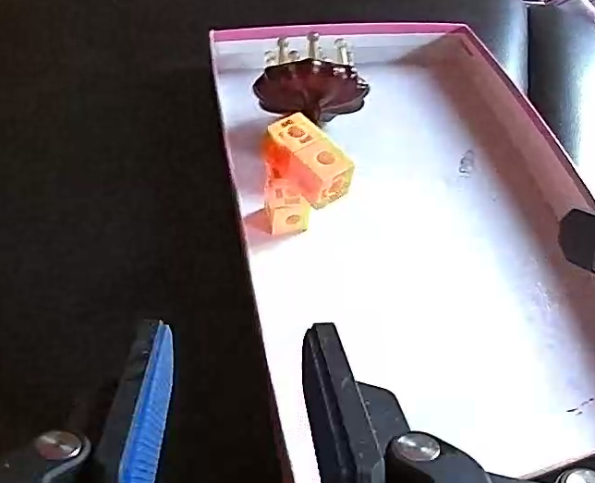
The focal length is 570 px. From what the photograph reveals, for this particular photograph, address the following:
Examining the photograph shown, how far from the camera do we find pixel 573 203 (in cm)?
29.8

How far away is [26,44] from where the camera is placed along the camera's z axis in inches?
14.88

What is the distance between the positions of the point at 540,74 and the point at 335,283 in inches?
11.31

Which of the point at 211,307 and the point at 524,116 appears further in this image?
the point at 524,116

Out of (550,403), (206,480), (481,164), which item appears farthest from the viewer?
(481,164)

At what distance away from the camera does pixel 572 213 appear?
0.174 meters

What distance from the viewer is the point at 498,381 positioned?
24.7 cm

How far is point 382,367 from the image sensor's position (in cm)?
24.7

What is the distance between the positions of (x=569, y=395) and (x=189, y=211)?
0.216m

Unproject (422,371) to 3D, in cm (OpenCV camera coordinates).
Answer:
(5.7, 5.9, 24.8)

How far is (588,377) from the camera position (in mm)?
250

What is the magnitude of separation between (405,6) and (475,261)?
28.2 cm

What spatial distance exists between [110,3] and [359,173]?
267 millimetres

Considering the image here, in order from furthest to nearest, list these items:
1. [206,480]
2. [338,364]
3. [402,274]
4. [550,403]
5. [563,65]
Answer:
[563,65]
[402,274]
[550,403]
[206,480]
[338,364]

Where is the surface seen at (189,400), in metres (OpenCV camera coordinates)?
(-0.045, 0.069, 0.234)

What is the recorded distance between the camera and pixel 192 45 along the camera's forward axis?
394 mm

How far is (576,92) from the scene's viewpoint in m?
0.413

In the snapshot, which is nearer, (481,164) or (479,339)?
(479,339)

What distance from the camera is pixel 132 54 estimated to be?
1.250 feet

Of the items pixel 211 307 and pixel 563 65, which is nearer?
pixel 211 307

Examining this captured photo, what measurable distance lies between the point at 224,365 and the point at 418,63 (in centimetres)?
26.7

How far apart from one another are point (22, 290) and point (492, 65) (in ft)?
1.064

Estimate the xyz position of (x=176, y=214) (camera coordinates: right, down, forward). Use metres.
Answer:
(-0.064, -0.014, 0.296)
